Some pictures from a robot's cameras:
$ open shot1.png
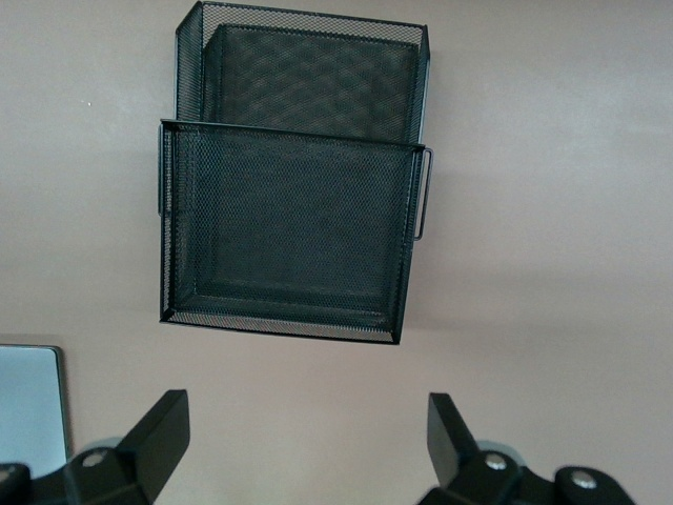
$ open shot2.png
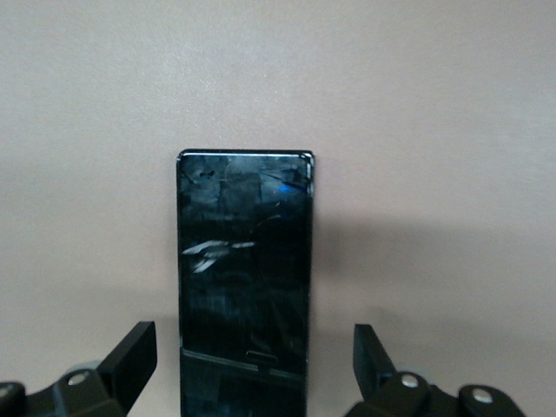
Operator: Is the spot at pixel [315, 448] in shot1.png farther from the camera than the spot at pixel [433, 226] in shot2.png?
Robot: Yes
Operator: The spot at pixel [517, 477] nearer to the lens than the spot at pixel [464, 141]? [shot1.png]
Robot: Yes
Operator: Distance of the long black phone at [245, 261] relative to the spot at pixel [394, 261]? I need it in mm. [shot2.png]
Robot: Approximately 83 millimeters
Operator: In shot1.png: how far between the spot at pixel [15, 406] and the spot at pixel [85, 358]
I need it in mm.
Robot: Approximately 130 millimeters
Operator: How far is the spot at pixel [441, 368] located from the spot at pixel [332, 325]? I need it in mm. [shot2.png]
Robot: Approximately 70 millimeters
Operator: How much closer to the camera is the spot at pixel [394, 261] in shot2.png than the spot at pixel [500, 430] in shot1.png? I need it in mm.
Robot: 410 millimeters
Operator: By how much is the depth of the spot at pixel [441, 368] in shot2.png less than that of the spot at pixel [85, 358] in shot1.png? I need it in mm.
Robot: 388 millimeters
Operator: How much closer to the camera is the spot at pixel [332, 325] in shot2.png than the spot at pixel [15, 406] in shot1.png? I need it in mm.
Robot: 400 millimeters
